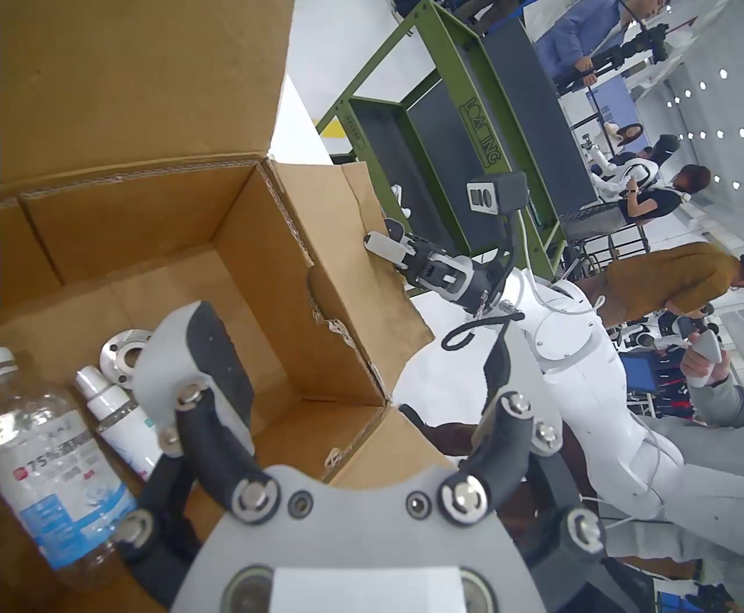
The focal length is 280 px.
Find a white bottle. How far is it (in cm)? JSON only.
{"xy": [125, 426], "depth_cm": 21.4}
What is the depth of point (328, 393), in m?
0.304
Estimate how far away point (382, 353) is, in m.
0.259
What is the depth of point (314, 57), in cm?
146.1
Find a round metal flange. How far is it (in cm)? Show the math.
Pixel: (120, 352)
Edge pixels: (111, 382), (130, 329)
Size in the image = √((130 - 111)² + (382 - 329)²) = 56 px
Actual size ≈ 5.0 cm
Depth = focal length × actual size / size in the image = 280 × 5.0 / 56 = 25.0 cm
